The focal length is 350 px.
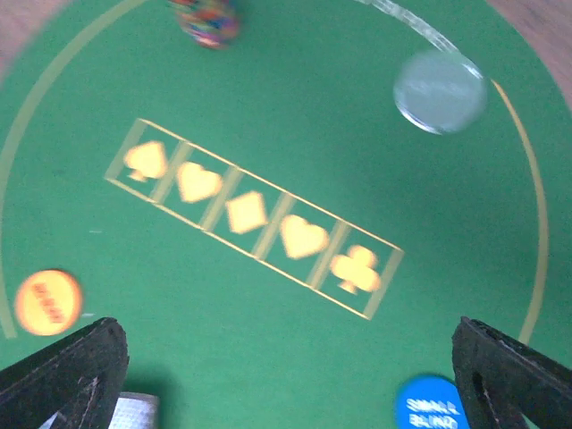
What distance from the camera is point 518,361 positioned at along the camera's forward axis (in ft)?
0.224

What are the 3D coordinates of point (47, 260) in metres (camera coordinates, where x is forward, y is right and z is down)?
(0.272, -0.186, 0.036)

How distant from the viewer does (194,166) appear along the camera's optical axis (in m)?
0.271

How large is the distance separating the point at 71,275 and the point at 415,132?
0.932 ft

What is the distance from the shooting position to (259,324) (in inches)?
9.90

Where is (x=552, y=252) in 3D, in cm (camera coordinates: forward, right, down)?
(24.0, 18.7, 2.7)

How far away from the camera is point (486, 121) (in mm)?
256

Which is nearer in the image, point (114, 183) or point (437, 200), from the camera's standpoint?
point (437, 200)

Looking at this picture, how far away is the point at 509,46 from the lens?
262 mm

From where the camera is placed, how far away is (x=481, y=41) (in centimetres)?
26.4

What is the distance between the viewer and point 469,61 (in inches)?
10.24

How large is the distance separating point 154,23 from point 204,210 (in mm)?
166

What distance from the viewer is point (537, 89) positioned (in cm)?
25.6

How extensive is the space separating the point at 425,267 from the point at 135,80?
10.63 inches

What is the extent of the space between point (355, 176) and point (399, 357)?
132 mm

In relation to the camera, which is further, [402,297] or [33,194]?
[33,194]
